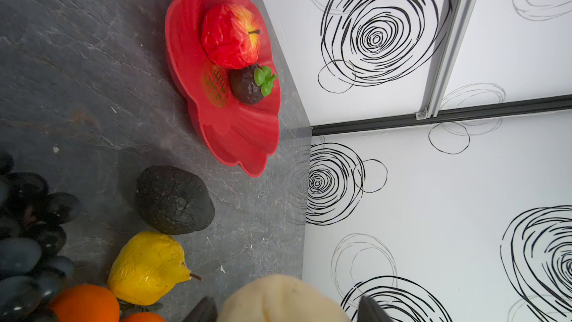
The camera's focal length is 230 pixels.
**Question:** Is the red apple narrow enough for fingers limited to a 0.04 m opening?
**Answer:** no

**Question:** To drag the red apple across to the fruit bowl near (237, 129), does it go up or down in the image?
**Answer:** down

